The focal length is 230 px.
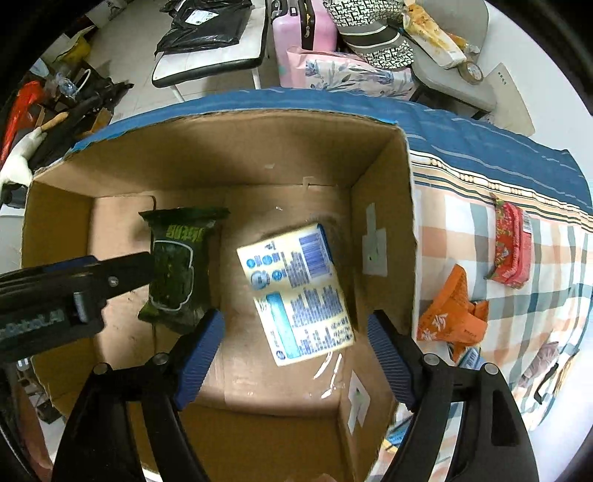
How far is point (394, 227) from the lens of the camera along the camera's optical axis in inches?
4.55

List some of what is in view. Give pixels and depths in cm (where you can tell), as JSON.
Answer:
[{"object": "red packet", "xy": [511, 248]}, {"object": "pink suitcase", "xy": [304, 33]}, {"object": "floral pillow", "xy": [348, 74], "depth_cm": 61.8}, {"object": "orange pouch", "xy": [451, 315], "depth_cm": 16.4}, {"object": "checked cloth", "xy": [548, 296]}, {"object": "tissue pack", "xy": [296, 292], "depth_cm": 15.0}]

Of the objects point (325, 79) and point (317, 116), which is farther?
point (325, 79)

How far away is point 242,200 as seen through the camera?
20.0cm

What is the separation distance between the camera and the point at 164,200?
0.201m

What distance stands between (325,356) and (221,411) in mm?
131

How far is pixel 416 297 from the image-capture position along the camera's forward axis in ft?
0.313

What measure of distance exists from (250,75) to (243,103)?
106.8 centimetres

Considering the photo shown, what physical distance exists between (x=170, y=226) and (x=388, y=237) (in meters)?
0.153

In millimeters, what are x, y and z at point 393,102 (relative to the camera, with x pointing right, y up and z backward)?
(117, 177, -211)

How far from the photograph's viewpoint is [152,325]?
19.9 cm

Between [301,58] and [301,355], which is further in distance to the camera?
[301,58]

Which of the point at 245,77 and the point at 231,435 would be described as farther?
the point at 245,77

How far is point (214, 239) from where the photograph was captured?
0.199m

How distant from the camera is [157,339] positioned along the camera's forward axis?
19.9 centimetres

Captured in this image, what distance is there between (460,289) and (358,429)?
0.491 ft

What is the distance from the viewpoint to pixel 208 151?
0.135 metres

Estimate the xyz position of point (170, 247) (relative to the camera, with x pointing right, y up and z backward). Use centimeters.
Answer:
(-9.4, 0.3, -15.4)
